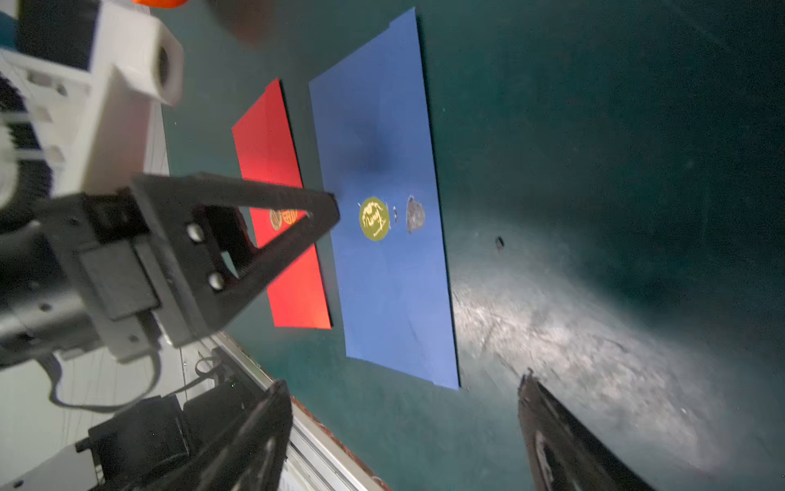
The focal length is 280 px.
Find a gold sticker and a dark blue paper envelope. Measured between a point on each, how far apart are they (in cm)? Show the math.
Gold sticker: pixel (374, 213), depth ~ 20.4 cm
Dark blue paper envelope: pixel (369, 93), depth ~ 19.2 cm
Offset across the image ~ 7.7 cm
Depth offset = 20.4 - 19.2 = 1.2 cm
Total distance = sqrt(offset across the image**2 + depth offset**2) = sqrt(7.7**2 + 1.2**2) = 7.8 cm
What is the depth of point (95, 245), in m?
0.100
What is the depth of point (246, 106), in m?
0.296
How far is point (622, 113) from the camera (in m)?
0.114
